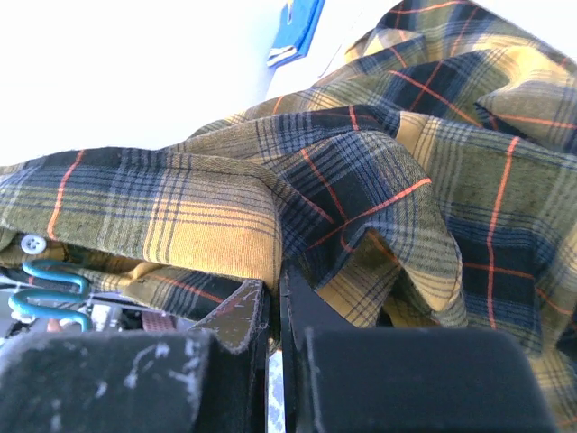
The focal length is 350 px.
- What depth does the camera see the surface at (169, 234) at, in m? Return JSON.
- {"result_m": 0.130}
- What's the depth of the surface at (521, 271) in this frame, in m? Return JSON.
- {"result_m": 0.192}
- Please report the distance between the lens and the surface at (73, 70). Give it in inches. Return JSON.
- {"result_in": 26.9}
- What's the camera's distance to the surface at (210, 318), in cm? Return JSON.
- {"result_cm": 8.6}
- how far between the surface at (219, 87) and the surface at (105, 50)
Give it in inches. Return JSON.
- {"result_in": 9.5}
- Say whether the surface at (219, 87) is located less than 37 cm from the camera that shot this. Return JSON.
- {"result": false}
